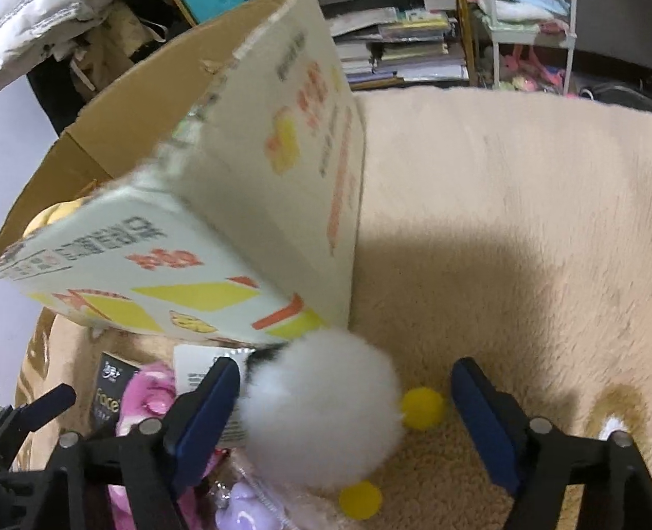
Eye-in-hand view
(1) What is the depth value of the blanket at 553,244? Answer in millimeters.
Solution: 125 mm
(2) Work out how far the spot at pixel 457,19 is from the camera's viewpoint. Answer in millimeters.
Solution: 575 mm
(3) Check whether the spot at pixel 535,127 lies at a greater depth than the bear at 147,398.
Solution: Yes
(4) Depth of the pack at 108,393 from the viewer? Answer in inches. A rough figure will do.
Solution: 6 in
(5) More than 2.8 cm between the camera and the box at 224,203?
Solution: Yes
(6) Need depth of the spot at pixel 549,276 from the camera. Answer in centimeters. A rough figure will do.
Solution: 12 cm
